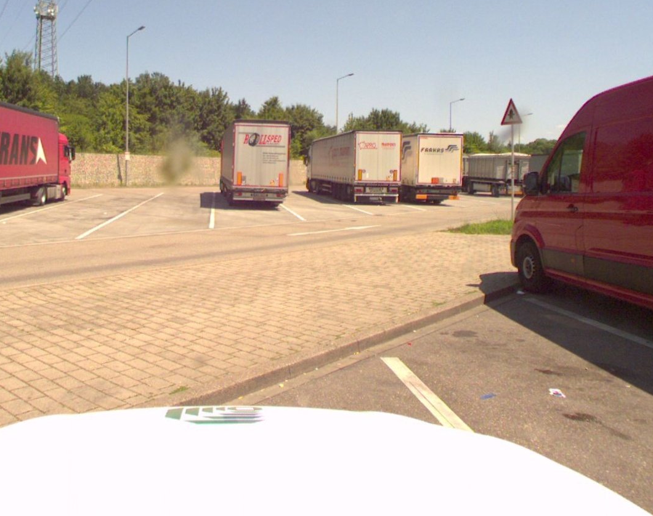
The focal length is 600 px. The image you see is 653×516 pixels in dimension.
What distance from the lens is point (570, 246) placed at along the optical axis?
776 centimetres

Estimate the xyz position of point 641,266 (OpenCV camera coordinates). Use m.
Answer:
(2.91, 0.03, 6.55)

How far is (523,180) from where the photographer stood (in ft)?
26.9

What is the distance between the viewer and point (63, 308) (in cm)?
617

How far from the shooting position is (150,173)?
1898 inches

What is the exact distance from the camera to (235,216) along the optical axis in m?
23.1

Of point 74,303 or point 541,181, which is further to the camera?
point 541,181

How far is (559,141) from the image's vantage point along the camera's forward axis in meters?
8.08

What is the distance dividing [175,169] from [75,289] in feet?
149

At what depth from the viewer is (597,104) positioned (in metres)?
7.27

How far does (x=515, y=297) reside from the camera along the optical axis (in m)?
8.46

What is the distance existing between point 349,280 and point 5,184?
16.1 m

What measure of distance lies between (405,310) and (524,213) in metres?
2.89

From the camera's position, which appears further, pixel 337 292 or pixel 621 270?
pixel 337 292

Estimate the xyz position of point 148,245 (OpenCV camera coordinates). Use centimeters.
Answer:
(-413, -25, 1324)

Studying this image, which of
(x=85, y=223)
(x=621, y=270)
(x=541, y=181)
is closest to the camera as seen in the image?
(x=621, y=270)

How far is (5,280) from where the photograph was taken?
8164 millimetres

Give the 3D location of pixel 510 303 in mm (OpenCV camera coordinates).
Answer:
(2117, 506, 8061)

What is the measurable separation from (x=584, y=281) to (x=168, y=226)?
44.6 ft

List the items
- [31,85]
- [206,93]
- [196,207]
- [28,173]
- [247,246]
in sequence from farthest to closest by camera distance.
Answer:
[206,93] > [31,85] > [196,207] > [28,173] > [247,246]

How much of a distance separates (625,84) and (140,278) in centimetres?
610

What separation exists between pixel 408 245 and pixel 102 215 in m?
13.1

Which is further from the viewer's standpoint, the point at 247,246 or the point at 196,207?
the point at 196,207
